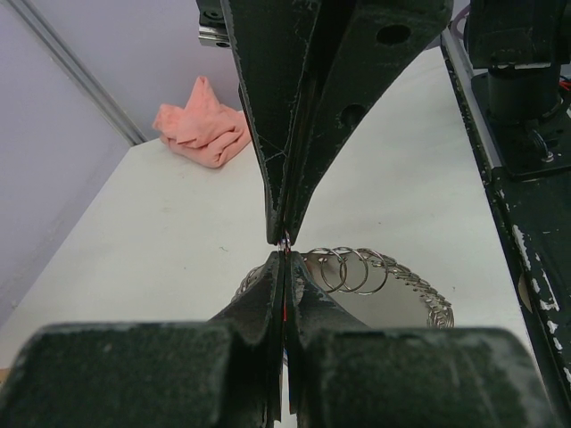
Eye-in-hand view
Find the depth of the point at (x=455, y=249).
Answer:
0.318m
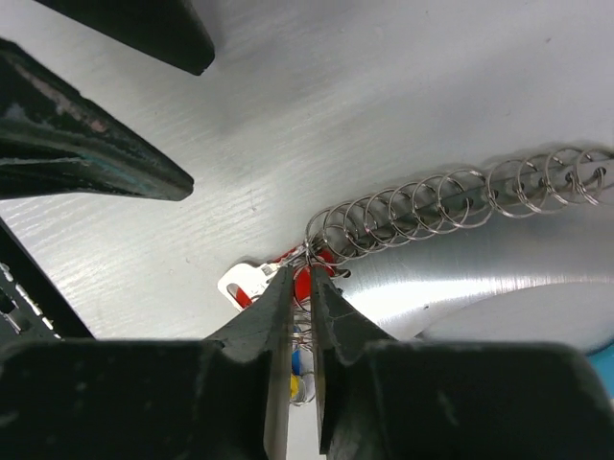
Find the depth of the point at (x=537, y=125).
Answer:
0.139m
